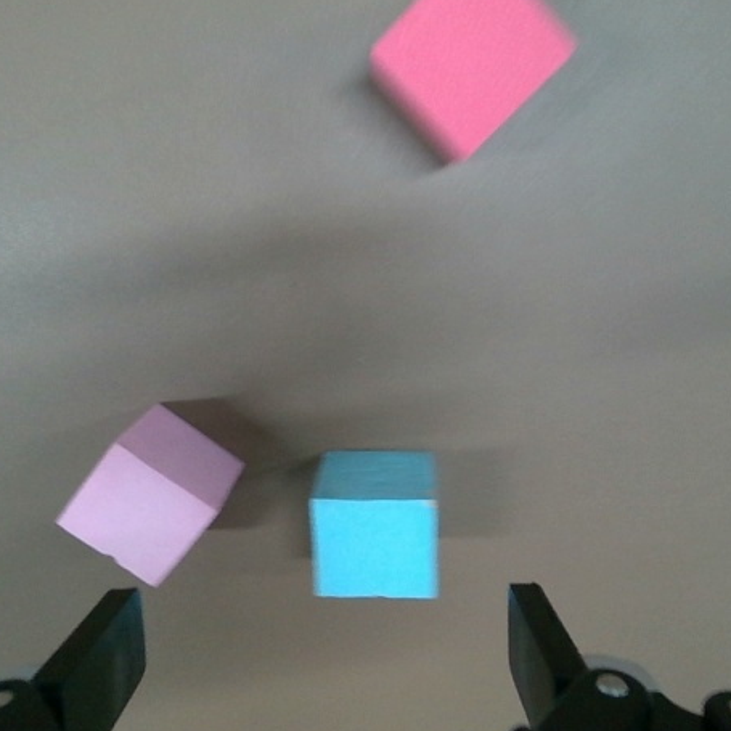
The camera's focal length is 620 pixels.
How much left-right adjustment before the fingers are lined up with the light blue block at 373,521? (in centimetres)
Right by 1.5 cm
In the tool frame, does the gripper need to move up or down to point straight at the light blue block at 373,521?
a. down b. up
a
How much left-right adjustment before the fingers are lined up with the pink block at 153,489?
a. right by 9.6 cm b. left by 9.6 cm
b
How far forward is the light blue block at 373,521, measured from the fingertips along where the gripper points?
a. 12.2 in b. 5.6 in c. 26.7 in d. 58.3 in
b
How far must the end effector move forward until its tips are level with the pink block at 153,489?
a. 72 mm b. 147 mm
b
